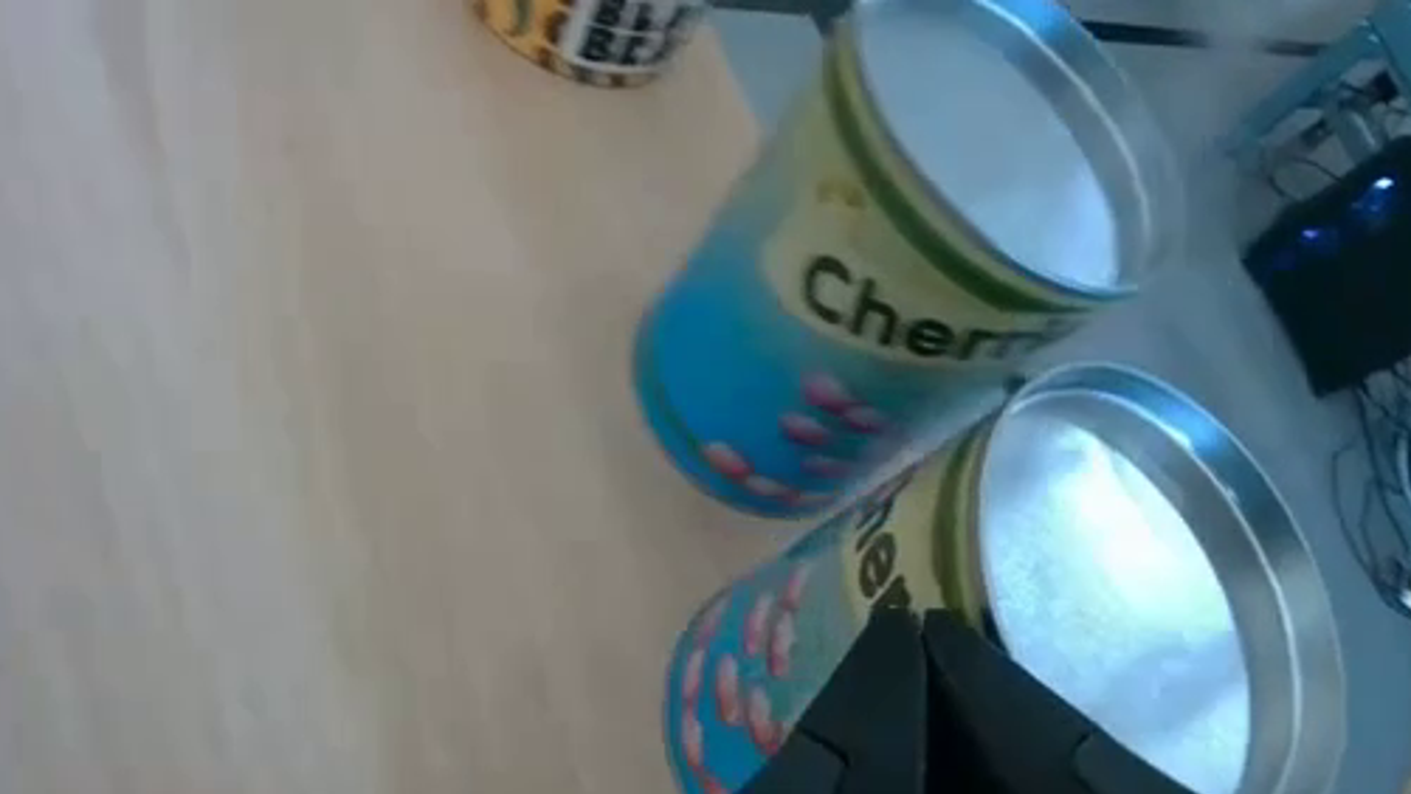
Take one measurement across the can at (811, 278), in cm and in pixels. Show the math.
True size ≈ 11.5 cm
Opposite edges: (640, 400), (1111, 65)
Apparent size = √((1111 - 640)² + (400 - 65)²) = 578 px
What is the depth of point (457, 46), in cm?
21.6
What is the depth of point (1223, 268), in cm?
255.4
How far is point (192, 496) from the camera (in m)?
0.152
